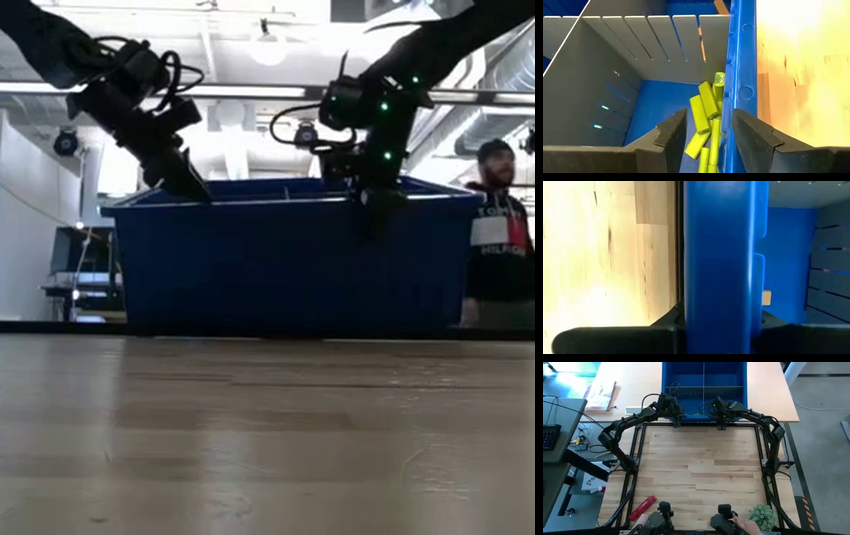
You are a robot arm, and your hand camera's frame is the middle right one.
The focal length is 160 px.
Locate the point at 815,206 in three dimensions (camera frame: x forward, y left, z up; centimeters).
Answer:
(24.6, -19.1, 9.8)

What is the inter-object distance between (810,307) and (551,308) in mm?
383

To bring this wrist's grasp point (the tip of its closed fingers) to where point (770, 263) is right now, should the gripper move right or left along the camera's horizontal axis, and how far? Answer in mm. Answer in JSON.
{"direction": "right", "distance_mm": 114}

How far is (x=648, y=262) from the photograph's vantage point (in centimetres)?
22.7

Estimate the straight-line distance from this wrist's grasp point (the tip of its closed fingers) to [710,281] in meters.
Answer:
0.064

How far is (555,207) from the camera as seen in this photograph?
17.3 cm

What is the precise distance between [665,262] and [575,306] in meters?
0.127

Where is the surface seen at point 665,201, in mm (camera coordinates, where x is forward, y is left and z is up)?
(226, 45, 97)

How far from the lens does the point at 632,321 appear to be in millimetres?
225

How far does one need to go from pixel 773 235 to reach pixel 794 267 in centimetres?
6.8

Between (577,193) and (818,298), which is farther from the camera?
(818,298)

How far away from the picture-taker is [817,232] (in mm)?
258

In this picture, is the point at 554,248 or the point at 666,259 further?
the point at 666,259

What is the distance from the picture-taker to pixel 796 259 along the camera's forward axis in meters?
0.267

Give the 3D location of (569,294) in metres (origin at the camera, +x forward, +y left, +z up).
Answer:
(0.188, 0.155, -0.032)

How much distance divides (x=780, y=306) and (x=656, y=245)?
23.6 cm

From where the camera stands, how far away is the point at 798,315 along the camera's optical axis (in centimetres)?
27.9

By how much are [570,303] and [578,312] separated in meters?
0.014

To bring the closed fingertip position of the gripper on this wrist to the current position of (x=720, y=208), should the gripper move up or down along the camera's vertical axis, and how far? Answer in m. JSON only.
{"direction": "up", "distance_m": 0.035}

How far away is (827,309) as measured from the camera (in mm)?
243

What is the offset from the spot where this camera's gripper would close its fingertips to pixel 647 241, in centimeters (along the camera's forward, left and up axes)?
(11.4, 8.1, 5.6)

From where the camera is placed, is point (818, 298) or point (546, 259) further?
point (818, 298)

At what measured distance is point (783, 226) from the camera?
0.257 m

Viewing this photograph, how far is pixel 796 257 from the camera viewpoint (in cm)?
26.7

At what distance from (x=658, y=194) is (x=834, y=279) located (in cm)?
29.3
